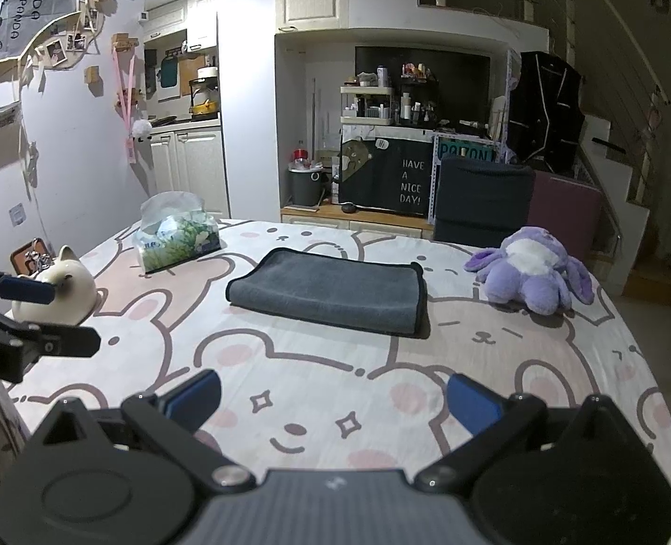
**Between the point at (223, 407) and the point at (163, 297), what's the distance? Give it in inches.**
roughly 11.2 in

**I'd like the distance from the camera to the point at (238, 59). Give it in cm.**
roughly 197.6 cm

